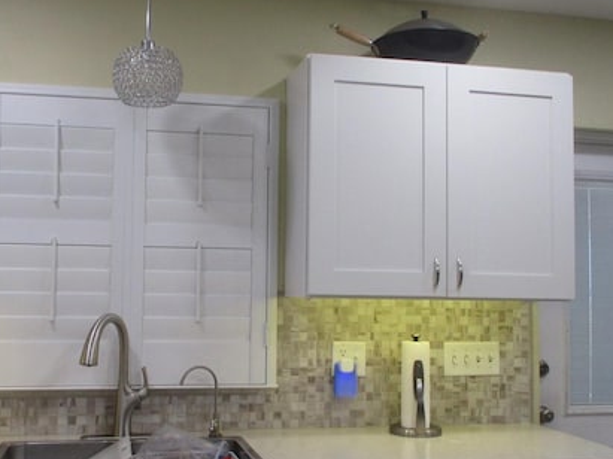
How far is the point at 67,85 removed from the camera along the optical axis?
7.44 feet

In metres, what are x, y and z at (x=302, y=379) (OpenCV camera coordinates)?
(-0.02, 0.52, 2.41)

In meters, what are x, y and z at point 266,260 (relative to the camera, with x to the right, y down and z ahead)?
(-0.14, 0.10, 2.36)

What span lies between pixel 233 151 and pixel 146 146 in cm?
29

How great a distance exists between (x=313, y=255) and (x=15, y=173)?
980 mm

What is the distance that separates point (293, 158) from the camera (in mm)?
2359

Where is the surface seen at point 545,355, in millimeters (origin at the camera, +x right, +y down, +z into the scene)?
(907, 483, 2751)

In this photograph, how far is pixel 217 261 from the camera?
231 cm

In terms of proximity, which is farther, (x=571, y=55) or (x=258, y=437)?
(x=571, y=55)

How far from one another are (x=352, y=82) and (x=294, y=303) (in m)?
0.76

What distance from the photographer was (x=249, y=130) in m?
2.39

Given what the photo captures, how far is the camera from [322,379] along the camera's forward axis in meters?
2.43

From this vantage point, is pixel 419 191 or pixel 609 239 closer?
pixel 419 191

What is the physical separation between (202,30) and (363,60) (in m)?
0.59

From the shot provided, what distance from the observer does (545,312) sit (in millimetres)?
2757

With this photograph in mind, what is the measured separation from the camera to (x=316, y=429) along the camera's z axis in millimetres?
2393

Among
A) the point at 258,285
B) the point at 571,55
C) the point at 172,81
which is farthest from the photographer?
the point at 571,55

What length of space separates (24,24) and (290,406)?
61.4 inches

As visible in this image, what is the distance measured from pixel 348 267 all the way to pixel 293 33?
89cm

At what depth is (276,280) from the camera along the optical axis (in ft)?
7.78

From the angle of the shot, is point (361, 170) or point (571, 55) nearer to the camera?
point (361, 170)

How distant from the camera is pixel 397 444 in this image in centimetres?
222

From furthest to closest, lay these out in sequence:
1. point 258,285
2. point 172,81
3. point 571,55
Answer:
point 571,55, point 258,285, point 172,81
